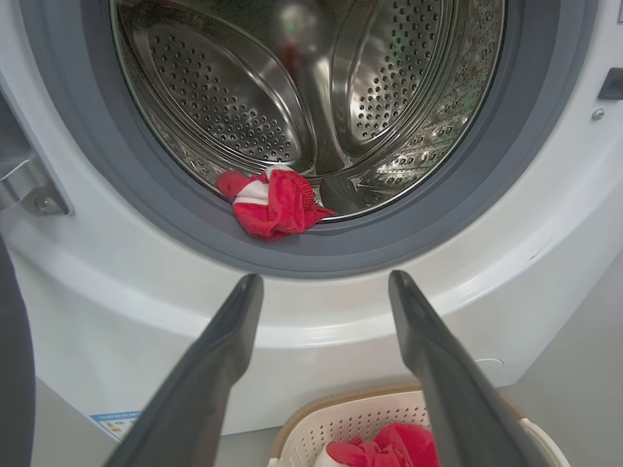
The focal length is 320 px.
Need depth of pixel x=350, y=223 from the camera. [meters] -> 0.323 metres.
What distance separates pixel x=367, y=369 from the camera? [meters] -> 0.378 metres.
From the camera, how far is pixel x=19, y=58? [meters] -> 0.165 metres.
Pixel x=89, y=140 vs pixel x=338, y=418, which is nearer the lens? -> Pixel x=89, y=140.
